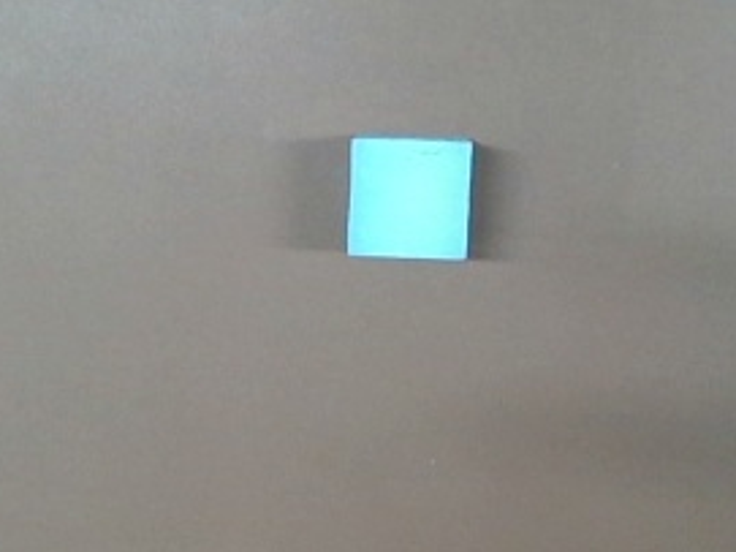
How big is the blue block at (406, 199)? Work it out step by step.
Physical size ≈ 5.9 cm
Edge pixels: (351, 199), (468, 199)
Apparent size = 468 - 351 = 117 px
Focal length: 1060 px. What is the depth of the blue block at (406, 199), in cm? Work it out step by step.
Distance = focal length × physical size / apparent size = 1060 × 5.9 / 117 = 53.5 cm
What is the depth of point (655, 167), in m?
0.585
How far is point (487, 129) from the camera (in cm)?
58.3
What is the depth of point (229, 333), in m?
0.613
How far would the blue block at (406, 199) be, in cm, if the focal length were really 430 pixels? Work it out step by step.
Distance = focal length × physical size / apparent size = 430 × 5.9 / 117 = 21.7 cm
